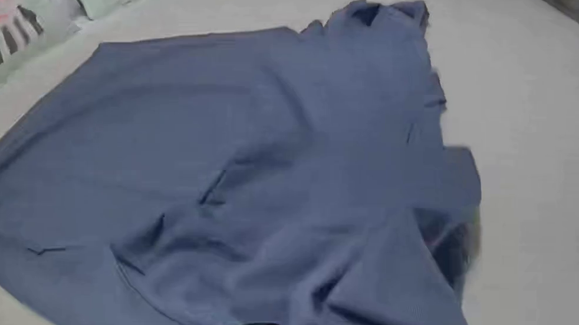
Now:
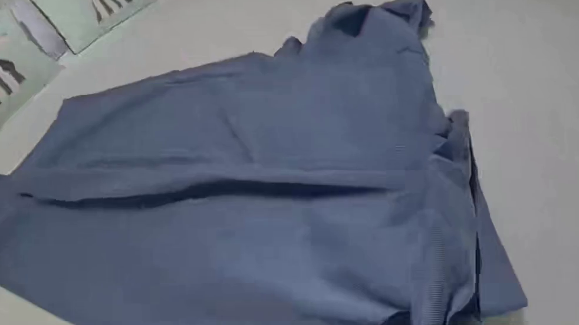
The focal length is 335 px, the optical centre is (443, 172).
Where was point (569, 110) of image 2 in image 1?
[533, 88]
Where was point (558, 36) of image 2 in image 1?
[532, 43]
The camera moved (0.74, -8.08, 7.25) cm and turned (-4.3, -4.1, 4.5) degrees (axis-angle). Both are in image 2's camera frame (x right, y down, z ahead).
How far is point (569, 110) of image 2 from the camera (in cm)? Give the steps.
In image 1: (533, 88)
Lens distortion: too large to triangulate
Depth by eye ≈ 29.3 cm
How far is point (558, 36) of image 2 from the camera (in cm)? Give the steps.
In image 1: (532, 43)
Lens distortion: too large to triangulate
Depth by eye ≈ 43.4 cm
